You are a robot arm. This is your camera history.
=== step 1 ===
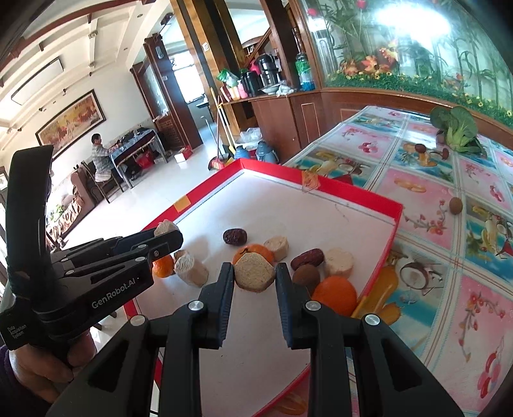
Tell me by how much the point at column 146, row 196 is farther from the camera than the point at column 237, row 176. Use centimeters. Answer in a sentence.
The point at column 146, row 196 is farther from the camera than the point at column 237, row 176 by 207.6cm.
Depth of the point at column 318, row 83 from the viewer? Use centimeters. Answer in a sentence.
In camera coordinates, the point at column 318, row 83 has a depth of 113.6cm.
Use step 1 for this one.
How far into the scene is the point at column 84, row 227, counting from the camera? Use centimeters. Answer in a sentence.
The point at column 84, row 227 has a depth from the camera of 248.9cm.
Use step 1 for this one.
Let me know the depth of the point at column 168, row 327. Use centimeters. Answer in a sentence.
From where the picture was taken, the point at column 168, row 327 is about 6.6cm away.
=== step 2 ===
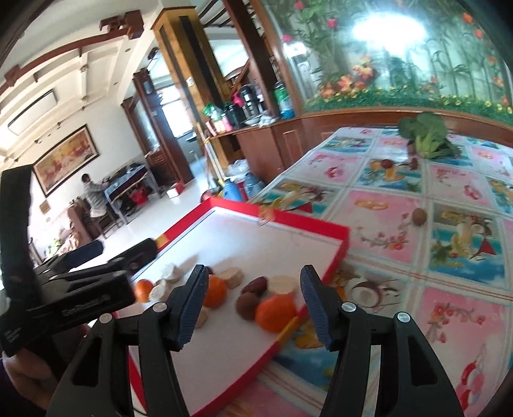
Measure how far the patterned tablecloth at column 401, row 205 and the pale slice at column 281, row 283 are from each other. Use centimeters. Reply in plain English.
Straight-line distance, the patterned tablecloth at column 401, row 205 to the pale slice at column 281, row 283: 21.0cm.
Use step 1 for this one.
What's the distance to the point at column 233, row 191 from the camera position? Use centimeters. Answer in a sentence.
The point at column 233, row 191 has a depth from the camera of 30.1cm.
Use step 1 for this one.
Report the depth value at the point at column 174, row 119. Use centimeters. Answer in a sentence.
Looking through the camera, the point at column 174, row 119 is about 309.9cm away.
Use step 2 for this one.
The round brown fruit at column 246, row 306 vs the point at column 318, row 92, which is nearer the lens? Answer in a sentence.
Of the round brown fruit at column 246, row 306 and the point at column 318, row 92, the camera is closer to the round brown fruit at column 246, row 306.
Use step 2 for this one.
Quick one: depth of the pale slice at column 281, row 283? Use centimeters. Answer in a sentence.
The pale slice at column 281, row 283 sits 17.5cm from the camera.
